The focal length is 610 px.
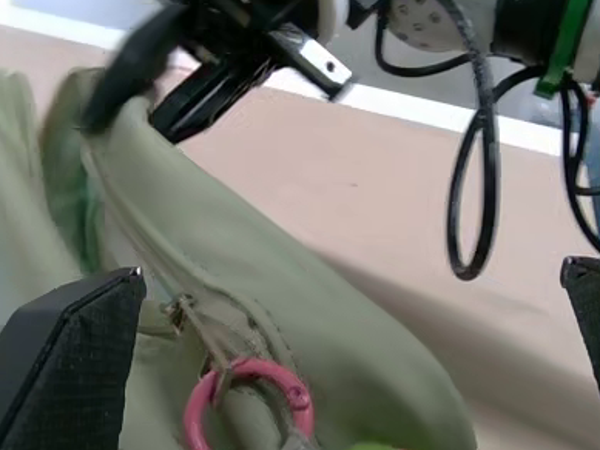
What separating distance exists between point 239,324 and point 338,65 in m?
0.132

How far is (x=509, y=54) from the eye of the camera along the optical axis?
285 mm

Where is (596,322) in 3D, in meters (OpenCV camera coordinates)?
(0.046, 0.015, 0.094)

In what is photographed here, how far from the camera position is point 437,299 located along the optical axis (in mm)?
389

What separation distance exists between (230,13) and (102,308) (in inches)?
7.92

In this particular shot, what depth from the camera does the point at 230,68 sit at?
10.50 inches

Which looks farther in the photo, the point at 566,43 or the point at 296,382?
the point at 566,43

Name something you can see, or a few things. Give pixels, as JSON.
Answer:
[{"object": "pink ring", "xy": [250, 423]}]

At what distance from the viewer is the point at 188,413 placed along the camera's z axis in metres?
0.156

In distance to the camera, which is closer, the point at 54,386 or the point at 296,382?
the point at 54,386

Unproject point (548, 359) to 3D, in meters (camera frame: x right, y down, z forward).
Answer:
(0.145, 0.079, 0.353)

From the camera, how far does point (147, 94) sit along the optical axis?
0.237m

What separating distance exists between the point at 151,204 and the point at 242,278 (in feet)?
0.142

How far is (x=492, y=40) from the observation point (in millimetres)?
283

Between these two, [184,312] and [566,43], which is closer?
[184,312]

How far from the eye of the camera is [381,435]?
16.4 cm

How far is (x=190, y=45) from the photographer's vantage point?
0.271m

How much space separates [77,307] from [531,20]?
0.820ft
